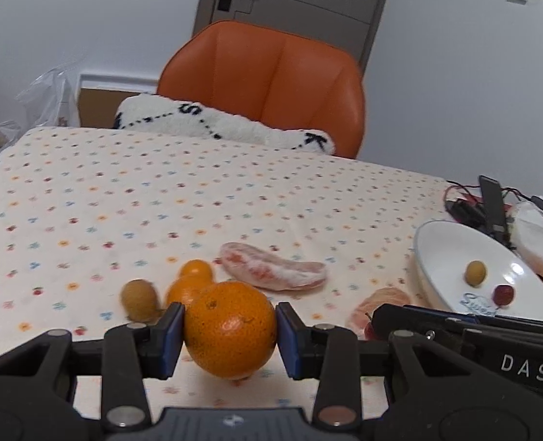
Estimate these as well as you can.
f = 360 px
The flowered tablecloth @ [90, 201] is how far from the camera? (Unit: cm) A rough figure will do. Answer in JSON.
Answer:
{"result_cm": 31}
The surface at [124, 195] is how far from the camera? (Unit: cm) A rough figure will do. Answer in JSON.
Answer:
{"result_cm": 33}
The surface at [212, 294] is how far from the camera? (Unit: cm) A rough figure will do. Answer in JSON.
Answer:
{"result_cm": 14}
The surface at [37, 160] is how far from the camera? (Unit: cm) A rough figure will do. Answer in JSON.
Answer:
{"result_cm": 34}
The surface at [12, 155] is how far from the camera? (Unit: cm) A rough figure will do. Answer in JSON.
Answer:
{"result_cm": 33}
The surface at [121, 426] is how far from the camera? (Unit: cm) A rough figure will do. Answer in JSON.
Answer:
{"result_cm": 5}
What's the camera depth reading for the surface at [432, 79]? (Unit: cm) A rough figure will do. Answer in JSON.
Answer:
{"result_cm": 130}
